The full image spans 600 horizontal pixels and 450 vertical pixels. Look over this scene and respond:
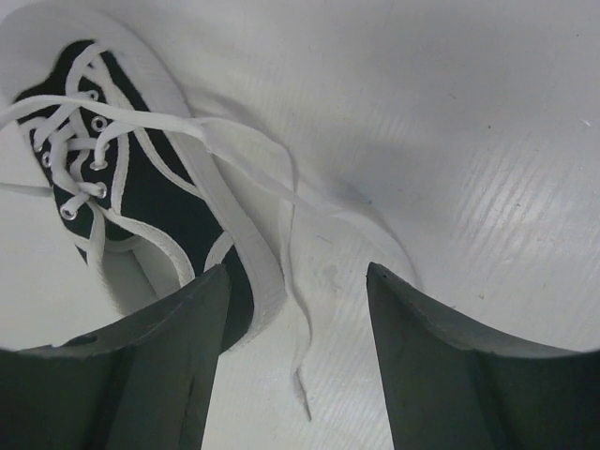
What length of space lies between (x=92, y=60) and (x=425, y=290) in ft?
0.763

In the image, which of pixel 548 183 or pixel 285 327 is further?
pixel 285 327

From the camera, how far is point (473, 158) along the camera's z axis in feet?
0.646

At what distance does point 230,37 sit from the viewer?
0.222 meters

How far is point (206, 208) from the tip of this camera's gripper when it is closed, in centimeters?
7.6

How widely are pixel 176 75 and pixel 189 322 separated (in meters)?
0.195

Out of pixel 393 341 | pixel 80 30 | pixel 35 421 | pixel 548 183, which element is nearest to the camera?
pixel 35 421

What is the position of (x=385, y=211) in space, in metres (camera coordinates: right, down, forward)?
(0.051, -0.007, 0.216)

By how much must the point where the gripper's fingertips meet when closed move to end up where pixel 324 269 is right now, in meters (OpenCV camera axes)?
(0.018, 0.012, 0.086)

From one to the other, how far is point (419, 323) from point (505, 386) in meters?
0.036

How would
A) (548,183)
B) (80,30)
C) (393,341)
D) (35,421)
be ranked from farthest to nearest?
(80,30) > (548,183) > (393,341) > (35,421)

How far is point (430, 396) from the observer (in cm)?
7.7

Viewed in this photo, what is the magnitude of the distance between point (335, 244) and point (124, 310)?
5.05 inches

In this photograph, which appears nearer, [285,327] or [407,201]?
[407,201]

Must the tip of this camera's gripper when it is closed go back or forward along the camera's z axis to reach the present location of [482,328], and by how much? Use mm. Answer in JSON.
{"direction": "back", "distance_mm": 67}

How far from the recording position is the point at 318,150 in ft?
0.722

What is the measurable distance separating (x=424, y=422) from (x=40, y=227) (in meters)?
0.339

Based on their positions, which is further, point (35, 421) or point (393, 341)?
point (393, 341)

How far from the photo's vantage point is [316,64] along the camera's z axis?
0.690ft

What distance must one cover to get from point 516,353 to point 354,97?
174 millimetres

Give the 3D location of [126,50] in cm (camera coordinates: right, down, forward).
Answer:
(-9.8, -9.8, 20.8)

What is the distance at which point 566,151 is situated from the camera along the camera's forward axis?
7.23 inches

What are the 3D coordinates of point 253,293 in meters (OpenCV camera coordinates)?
(-0.026, 0.040, 0.210)

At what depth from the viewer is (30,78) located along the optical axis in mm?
215

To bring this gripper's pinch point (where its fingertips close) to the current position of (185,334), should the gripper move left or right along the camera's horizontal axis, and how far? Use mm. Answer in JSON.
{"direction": "left", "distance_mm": 28}

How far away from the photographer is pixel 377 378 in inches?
9.46

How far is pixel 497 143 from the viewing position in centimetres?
19.2
